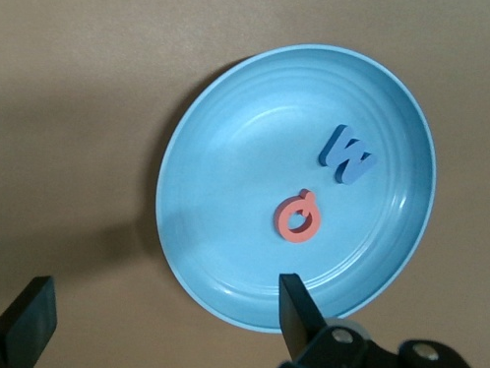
How far the fingers are from the blue plate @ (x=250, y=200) (centimetres)?
=> 11.7
